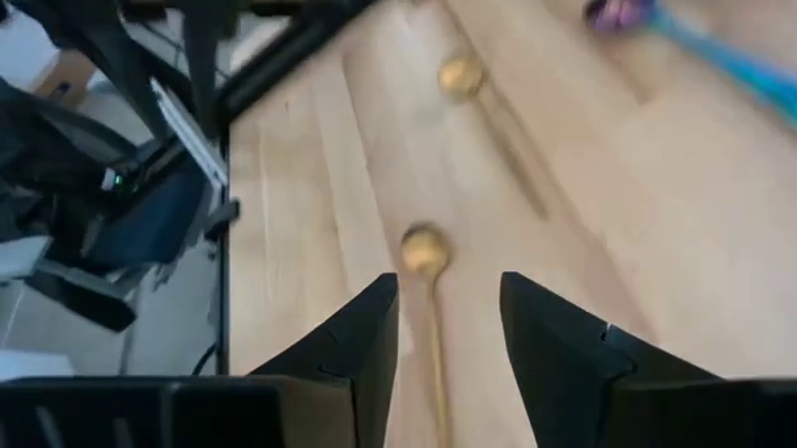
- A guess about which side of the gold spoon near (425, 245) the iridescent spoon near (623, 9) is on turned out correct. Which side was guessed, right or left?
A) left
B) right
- B
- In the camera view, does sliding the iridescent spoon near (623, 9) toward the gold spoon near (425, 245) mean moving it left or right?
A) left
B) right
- A
